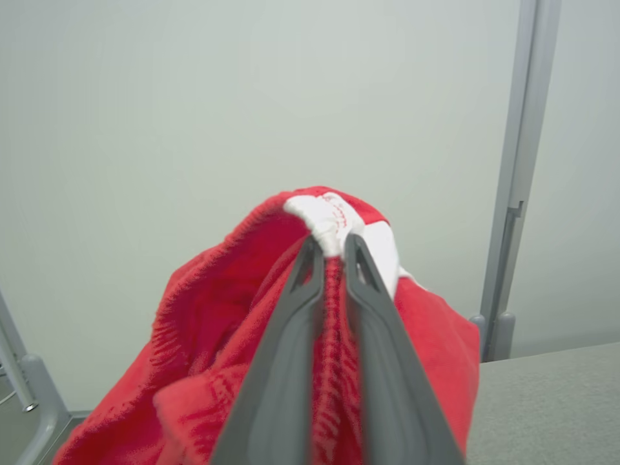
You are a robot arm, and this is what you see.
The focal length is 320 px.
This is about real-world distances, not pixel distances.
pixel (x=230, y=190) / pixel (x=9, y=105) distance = 36.2 cm
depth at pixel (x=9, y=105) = 51.8 cm
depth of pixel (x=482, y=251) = 62.8 cm
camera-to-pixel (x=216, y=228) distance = 59.8 cm
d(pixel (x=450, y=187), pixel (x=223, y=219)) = 42.4 cm
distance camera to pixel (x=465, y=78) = 50.0 cm
